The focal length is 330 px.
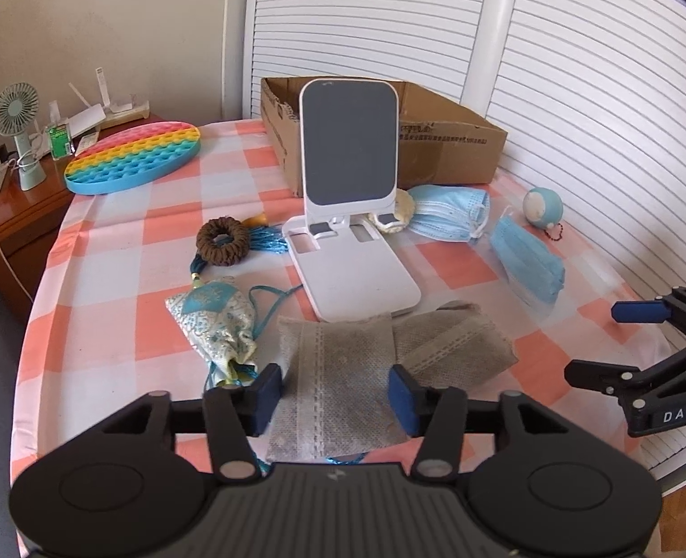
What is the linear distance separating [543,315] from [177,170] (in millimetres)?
397

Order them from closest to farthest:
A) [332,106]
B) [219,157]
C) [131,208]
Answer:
[332,106]
[131,208]
[219,157]

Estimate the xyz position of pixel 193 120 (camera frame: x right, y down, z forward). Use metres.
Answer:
(-0.470, -0.507, 0.905)

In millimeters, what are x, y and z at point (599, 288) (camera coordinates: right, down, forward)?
(262, 7, 269)

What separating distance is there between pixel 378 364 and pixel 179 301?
12.2cm

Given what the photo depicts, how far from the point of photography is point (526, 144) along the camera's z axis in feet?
1.468

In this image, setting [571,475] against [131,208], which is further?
[131,208]

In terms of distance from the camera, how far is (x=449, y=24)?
1.472 ft

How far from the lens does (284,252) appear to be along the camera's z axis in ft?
0.829

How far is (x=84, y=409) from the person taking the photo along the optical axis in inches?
5.44

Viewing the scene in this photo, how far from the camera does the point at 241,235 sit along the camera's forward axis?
0.242 meters

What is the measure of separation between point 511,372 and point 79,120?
0.930m

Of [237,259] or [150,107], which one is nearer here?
[237,259]

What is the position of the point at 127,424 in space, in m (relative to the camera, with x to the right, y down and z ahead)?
(-0.059, 0.039, 0.071)

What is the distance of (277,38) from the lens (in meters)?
0.735

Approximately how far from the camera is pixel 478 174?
36.4 cm

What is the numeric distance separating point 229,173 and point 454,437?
1.128 ft

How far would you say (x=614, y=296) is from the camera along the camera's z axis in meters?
0.262

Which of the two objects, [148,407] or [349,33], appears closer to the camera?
[148,407]

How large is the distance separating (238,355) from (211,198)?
19.0cm

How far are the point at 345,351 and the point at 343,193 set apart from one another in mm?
102

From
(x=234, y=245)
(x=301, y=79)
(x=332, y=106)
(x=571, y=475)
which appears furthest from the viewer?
(x=301, y=79)

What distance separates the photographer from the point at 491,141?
333 mm
